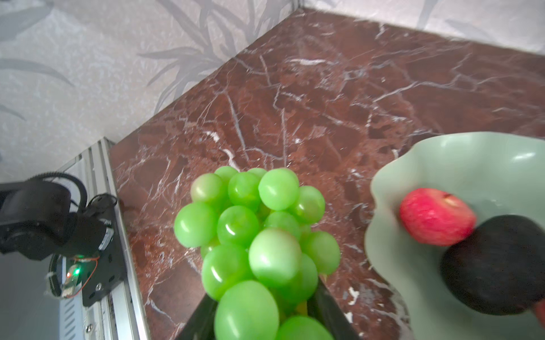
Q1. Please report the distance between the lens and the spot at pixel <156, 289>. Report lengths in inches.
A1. I'd say 11 inches.

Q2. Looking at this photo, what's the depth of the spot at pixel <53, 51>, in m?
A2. Its depth is about 0.42 meters.

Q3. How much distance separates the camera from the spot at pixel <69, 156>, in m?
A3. The depth is 0.53 meters.

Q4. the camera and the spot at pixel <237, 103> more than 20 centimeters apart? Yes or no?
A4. yes

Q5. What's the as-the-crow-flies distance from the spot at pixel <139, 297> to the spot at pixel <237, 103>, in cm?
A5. approx 39 centimeters

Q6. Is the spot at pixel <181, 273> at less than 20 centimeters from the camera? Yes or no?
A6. no

